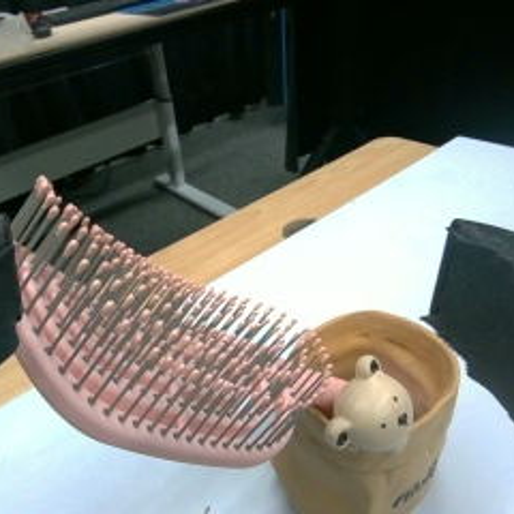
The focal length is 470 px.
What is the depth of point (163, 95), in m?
1.705
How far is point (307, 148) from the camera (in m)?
1.499
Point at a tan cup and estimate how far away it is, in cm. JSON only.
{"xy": [390, 472], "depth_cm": 18.6}
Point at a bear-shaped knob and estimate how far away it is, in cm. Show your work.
Pixel: (371, 412)
Edges: (357, 449), (392, 378)
Size in the image = √((392 − 357)² + (449 − 378)²) = 79 px
True size ≈ 2.8 cm
Depth = focal length × true size / size in the image = 470 × 2.8 / 79 = 16.7 cm
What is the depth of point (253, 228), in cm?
48.7
